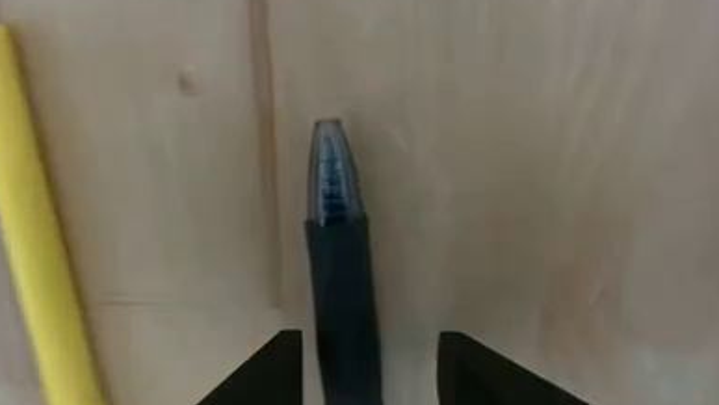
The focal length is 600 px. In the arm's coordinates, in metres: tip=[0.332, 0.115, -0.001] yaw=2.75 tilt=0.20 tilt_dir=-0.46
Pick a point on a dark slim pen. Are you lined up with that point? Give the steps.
Dark slim pen: pixel (337, 222)
Spot straight below the gripper: (367, 354)
Offset right in the image ~ -0.006 m
Offset up in the image ~ 0.026 m
Image right, in the arm's axes = (cos(yaw), sin(yaw)) = (cos(2.75), sin(2.75)) = (-0.924, 0.382)
Image up, in the arm's axes = (-sin(yaw), cos(yaw)) = (-0.382, -0.924)
Move = offset right * image right + offset up * image up = -0.006 * (-0.924, 0.382) + 0.026 * (-0.382, -0.924) = (-0.004, -0.026) m
Goal = tip + move = (0.332, 0.115) + (-0.004, -0.026) = (0.328, 0.089) m
Distance to move = sqrt((-0.004)**2 + (-0.026)**2) = 0.026 m
Lined up (within 0.02 m)? 0.026 >= 0.02, so no
